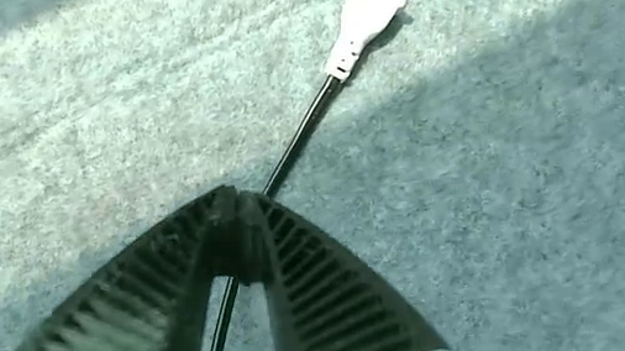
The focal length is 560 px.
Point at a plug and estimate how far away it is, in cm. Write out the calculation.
Pixel: (372, 5)
Edges: (345, 0), (382, 31)
Span in the image = √((382 - 345)² + (31 - 0)²) = 48 px
Actual span ≈ 2.0 cm
Distance = focal length · actual span / span in the image = 560 · 2.0 / 48 = 23.3 cm
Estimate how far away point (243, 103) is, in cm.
21.8
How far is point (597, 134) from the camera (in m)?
0.228
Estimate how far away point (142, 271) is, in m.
0.099
